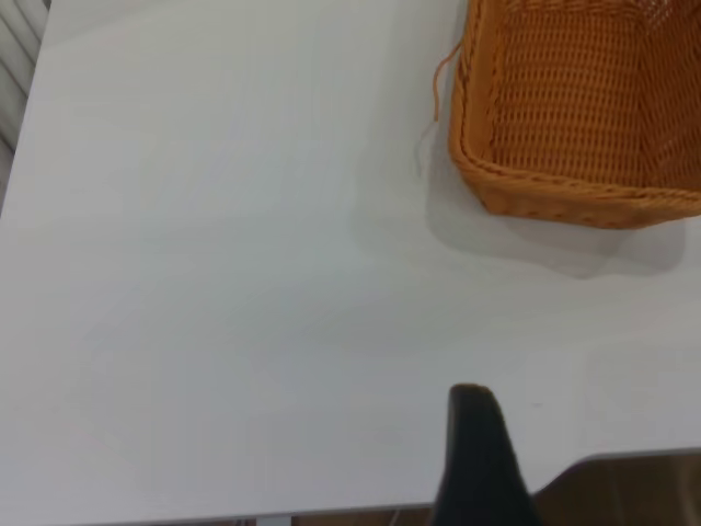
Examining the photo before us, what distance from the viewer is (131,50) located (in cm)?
65.0

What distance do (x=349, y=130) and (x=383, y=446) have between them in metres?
0.280

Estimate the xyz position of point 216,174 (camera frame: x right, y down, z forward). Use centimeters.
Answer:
(-12.2, -8.3, 58.1)

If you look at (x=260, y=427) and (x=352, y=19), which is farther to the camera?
(x=352, y=19)

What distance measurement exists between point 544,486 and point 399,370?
125 millimetres

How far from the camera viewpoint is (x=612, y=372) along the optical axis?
489 millimetres

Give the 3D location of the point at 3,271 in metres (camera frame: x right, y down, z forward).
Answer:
(-0.283, 0.000, 0.543)

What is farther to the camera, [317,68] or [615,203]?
[317,68]

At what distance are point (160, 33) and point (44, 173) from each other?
7.19 inches

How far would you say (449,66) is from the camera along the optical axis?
62.8cm

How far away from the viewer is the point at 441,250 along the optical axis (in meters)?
0.540

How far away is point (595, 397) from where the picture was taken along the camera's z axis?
0.481 meters

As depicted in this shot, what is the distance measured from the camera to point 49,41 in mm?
660

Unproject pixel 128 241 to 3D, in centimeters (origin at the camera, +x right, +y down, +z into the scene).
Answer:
(-18.8, -2.4, 55.3)

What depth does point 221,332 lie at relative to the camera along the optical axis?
0.513 m

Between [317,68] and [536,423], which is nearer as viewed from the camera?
[536,423]

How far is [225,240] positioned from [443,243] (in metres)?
0.178

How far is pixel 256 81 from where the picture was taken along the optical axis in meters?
0.627

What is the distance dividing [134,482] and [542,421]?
11.25 inches

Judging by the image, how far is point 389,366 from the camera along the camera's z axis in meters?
0.496

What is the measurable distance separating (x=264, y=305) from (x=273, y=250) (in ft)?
0.161
